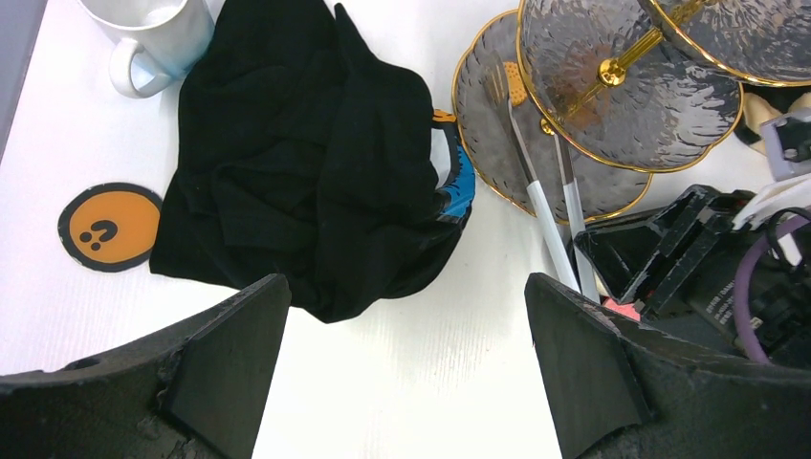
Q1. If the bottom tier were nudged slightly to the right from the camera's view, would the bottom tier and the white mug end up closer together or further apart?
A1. Further apart

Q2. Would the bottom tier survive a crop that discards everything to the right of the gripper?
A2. No

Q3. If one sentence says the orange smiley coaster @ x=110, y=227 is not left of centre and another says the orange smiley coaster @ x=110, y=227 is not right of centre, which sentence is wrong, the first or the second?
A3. The first

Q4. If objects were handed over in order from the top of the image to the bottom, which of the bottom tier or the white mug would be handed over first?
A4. The white mug

